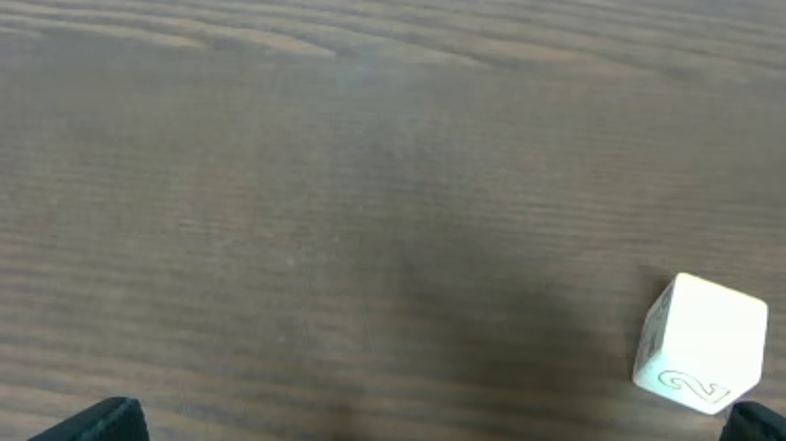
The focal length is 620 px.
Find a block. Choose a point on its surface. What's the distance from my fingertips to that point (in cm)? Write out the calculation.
Where the fingertips would meet: pixel (422, 432), depth: about 9.5 cm
Block: pixel (704, 323), depth: about 18.9 cm
Forward = object depth - fingertip depth = 18.9 - 9.5 = 9.4 cm
Right of the fingertips: about 8.6 cm
Down from the fingertips: about 0.0 cm
Straight-line distance = sqrt(forward^2 + right^2 + down^2) = sqrt(9.4^2 + 8.6^2 + 0.0^2) = 12.7 cm
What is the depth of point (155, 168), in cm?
24.8
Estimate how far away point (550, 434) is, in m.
0.20
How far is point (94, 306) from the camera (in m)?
0.21
